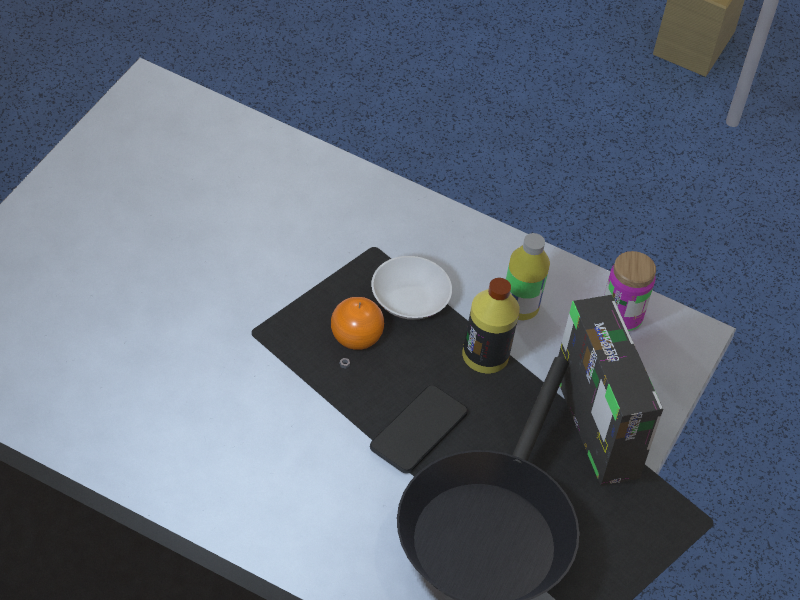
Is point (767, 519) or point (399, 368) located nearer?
point (399, 368)

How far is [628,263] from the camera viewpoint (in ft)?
8.98

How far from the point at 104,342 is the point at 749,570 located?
1285mm

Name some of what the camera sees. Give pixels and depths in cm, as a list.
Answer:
- jar (632, 286): 272.4 cm
- phone (418, 429): 264.4 cm

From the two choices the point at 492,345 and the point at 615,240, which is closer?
the point at 492,345

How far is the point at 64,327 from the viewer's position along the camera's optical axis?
106.67 inches

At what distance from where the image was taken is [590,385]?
8.533ft

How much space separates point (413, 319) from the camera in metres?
2.75

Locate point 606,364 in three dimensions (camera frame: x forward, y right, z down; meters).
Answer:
(2.553, 0.273, 0.085)

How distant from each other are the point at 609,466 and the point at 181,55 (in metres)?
1.79

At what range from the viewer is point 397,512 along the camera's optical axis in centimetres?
251.0

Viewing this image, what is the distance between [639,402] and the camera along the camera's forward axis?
8.259 feet

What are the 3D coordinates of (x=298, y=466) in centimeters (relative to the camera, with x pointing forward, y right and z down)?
(259.7, -13.7, 22.4)

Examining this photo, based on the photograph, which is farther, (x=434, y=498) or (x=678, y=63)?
(x=678, y=63)

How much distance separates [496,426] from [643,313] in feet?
0.95

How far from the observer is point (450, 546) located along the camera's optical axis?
2.53m

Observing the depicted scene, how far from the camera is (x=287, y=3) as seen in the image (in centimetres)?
418.0

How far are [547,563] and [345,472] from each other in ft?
0.98
